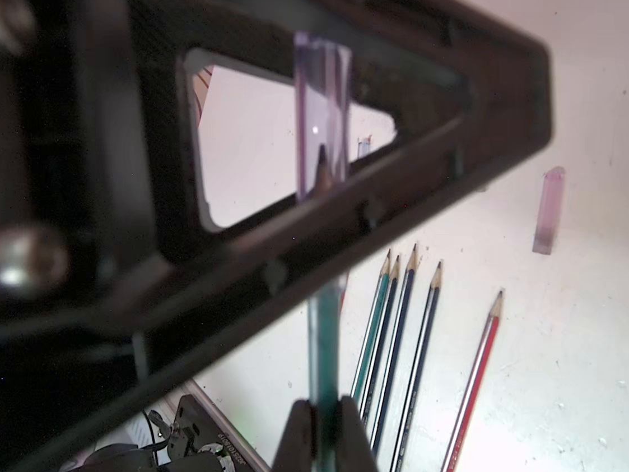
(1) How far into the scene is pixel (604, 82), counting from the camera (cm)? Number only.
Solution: 21.9
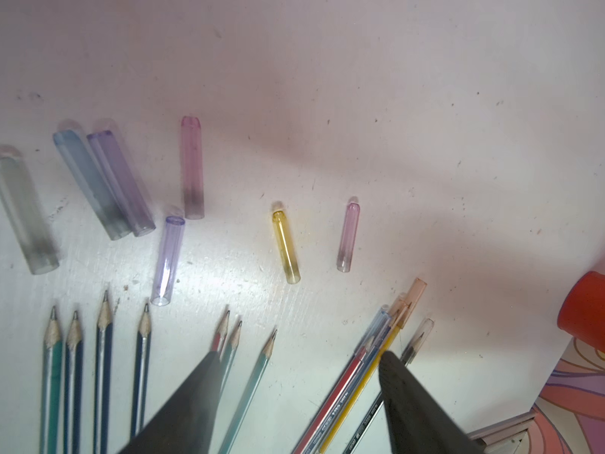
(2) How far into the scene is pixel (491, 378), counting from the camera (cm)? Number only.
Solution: 38.6
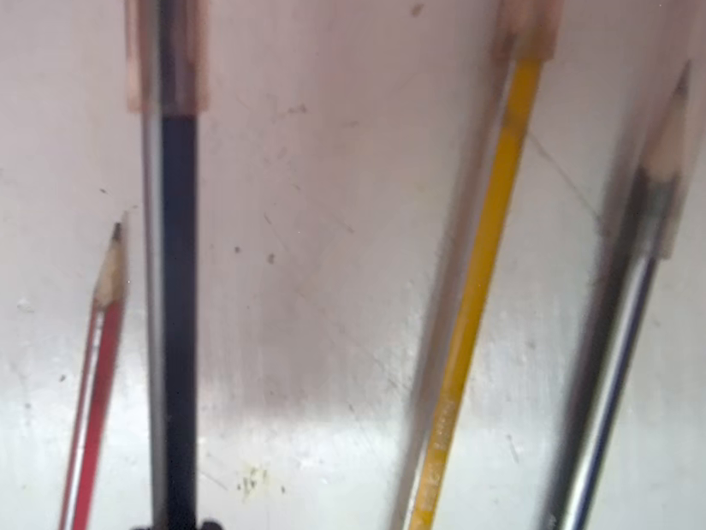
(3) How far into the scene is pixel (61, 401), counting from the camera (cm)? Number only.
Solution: 13.4
